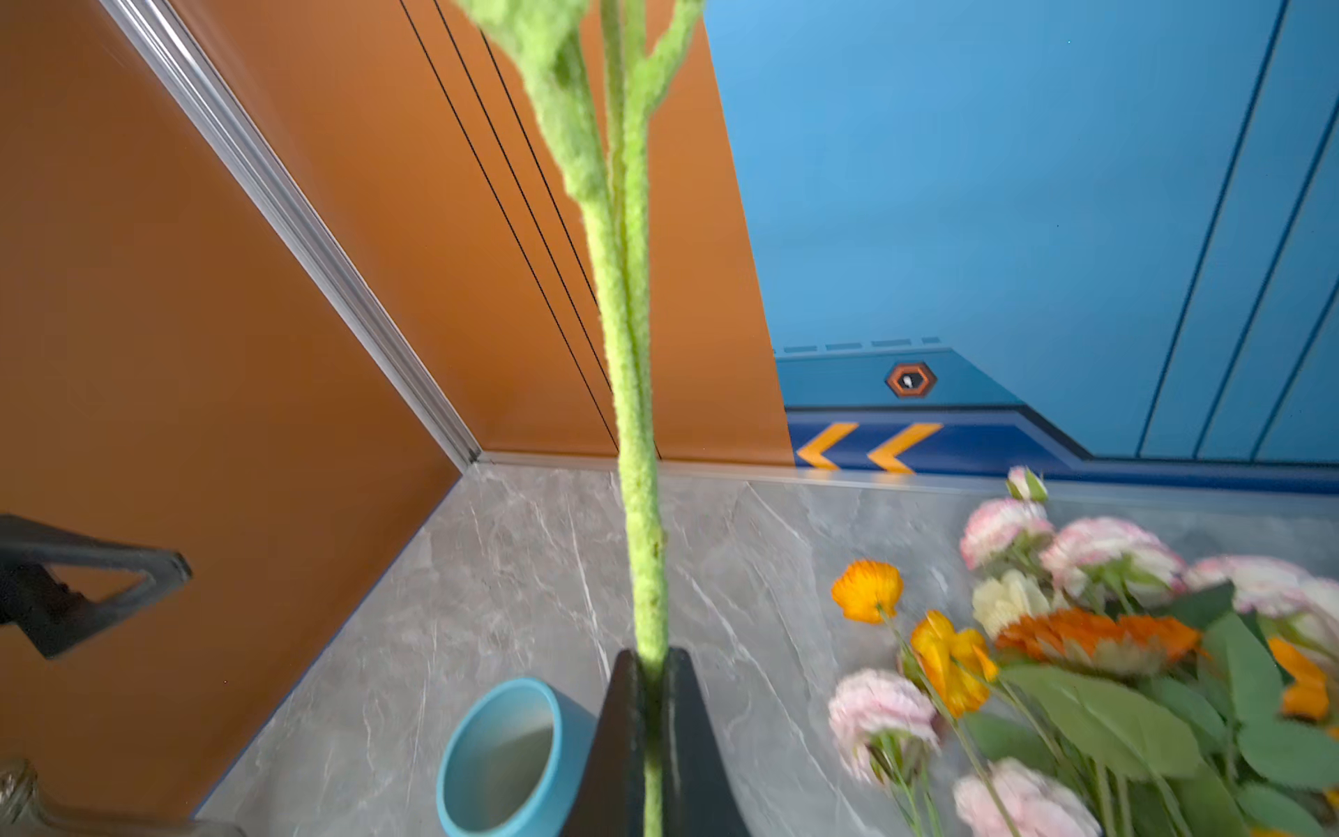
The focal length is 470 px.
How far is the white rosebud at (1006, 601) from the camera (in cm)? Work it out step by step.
Physical size ≈ 5.4 cm
Edge pixels: (974, 617), (1037, 586)
Size in pixels = √((1037 − 974)² + (617 − 586)²) = 70 px
Depth = focal length × physical size / size in pixels = 470 × 5.4 / 70 = 36.3 cm
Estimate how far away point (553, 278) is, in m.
0.580
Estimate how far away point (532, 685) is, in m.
0.260
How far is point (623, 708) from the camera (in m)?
0.076
